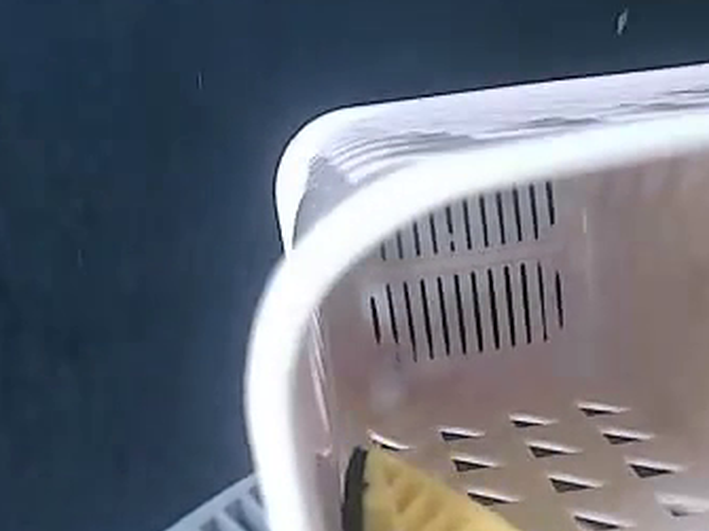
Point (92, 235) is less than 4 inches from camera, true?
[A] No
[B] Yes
[A] No
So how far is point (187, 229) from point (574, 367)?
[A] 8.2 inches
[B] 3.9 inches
[B] 3.9 inches
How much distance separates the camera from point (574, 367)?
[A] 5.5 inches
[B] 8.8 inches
[B] 8.8 inches
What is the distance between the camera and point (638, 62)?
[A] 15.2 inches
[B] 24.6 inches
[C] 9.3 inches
[C] 9.3 inches
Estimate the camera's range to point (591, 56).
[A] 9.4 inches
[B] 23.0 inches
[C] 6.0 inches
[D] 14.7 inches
[A] 9.4 inches
